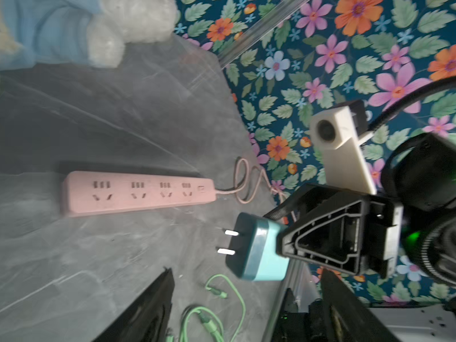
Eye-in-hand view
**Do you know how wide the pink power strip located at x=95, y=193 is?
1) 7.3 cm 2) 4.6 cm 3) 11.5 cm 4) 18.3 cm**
2) 4.6 cm

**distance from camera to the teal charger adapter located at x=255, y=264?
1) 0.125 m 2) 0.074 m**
1) 0.125 m

